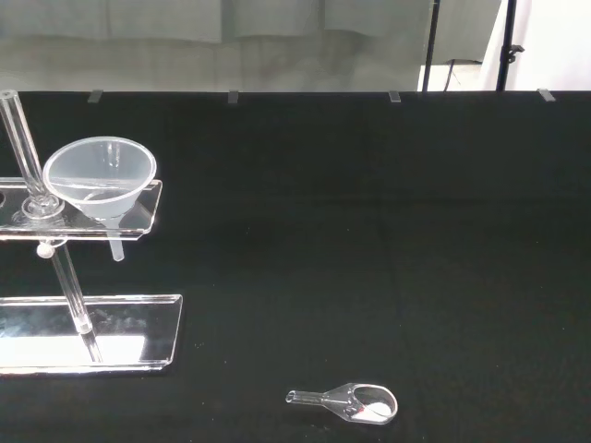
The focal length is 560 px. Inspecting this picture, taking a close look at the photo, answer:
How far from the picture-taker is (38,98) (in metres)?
1.02

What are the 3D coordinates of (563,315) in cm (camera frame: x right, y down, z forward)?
(30.4, 10.6, 65.1)

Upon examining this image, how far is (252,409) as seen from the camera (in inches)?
21.63

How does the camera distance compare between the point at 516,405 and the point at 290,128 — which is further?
the point at 290,128

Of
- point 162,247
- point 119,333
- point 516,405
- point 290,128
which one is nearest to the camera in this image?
point 516,405

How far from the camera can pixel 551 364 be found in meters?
0.60

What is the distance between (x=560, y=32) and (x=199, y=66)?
2.586ft

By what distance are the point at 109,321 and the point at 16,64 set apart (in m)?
0.80

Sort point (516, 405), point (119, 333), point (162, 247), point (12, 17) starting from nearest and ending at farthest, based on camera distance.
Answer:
point (516, 405)
point (119, 333)
point (162, 247)
point (12, 17)

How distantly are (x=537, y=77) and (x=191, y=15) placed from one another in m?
0.79

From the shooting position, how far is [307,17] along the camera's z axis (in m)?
1.13

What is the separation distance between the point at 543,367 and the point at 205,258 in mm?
404

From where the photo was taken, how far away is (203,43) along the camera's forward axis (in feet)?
3.77

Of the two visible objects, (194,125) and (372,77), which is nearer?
(194,125)

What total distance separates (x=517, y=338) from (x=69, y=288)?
47.5cm

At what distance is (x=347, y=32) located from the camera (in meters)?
1.15

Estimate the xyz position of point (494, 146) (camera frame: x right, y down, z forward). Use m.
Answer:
(0.320, -0.124, 0.923)

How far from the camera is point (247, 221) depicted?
0.77 metres

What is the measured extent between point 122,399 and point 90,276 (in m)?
0.18

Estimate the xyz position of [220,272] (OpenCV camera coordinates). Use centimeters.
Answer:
(-9.5, 6.2, 69.1)

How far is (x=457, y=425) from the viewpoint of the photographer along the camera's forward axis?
542 mm

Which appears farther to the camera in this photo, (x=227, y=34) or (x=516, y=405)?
(x=227, y=34)

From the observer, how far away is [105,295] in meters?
0.66
